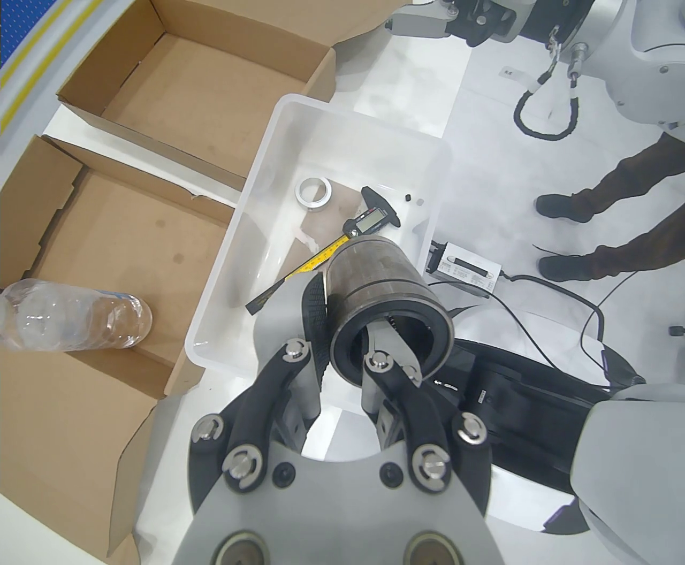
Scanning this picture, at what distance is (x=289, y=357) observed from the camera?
0.093 metres

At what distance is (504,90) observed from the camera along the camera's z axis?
1221 millimetres

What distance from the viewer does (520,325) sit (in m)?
0.723

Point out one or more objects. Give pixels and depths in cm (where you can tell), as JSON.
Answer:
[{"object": "metal ring", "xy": [312, 193]}, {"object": "metal cylindrical sleeve", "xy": [374, 278], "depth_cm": 11.8}, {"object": "digital caliper", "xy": [369, 215], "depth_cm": 34.0}]

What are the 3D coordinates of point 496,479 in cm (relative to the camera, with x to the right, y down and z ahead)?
(42.1, 49.0, 64.3)

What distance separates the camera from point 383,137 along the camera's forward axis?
284mm

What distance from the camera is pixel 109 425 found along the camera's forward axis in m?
0.261

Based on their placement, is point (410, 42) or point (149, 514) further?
point (410, 42)

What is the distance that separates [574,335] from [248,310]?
90.6 cm

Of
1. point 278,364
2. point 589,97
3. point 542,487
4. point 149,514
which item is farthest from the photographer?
point 589,97

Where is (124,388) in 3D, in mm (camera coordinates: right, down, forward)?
(-222, 99, 255)

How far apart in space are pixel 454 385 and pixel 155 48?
1047mm

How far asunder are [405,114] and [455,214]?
845 millimetres

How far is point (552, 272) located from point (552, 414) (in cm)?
62.6

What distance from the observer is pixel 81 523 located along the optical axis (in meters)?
0.282

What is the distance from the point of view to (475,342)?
72.7 cm

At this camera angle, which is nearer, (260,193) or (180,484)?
(260,193)

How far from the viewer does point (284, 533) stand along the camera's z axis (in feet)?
0.162
